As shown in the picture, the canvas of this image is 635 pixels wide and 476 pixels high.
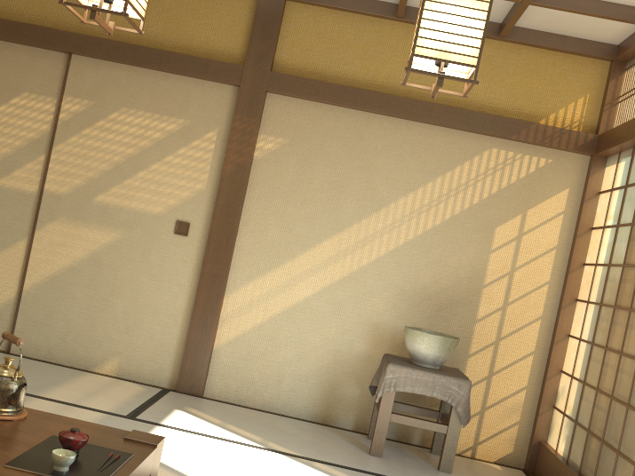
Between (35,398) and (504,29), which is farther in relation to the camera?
(504,29)

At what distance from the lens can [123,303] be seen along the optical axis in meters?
5.65

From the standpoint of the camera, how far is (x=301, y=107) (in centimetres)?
564

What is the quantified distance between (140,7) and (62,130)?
3.20 metres

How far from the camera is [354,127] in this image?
18.4 feet

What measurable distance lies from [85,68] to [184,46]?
74cm

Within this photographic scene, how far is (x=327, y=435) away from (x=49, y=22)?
3559 mm

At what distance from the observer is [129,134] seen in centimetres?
568

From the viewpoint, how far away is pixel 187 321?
5.63 metres

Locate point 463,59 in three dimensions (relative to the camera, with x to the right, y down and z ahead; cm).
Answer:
(47, -57, 255)

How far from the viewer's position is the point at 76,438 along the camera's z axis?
2.57 metres

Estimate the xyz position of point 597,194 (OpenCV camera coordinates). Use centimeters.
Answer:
(192, -30, 548)

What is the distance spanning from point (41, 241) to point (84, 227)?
339 millimetres

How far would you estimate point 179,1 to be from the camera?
5689 millimetres

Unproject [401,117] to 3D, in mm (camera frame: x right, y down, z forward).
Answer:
(591, -844, 5565)

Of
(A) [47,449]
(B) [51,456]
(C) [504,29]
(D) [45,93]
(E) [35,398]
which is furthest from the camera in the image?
(D) [45,93]

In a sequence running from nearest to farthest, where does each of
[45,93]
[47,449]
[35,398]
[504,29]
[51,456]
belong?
[51,456] → [47,449] → [35,398] → [504,29] → [45,93]

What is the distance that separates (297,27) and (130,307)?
235cm

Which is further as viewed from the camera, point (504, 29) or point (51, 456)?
point (504, 29)

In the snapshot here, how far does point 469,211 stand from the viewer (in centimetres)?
558

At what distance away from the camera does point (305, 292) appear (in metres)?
5.60

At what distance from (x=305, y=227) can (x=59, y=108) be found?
1999 millimetres

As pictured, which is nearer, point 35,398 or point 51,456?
point 51,456
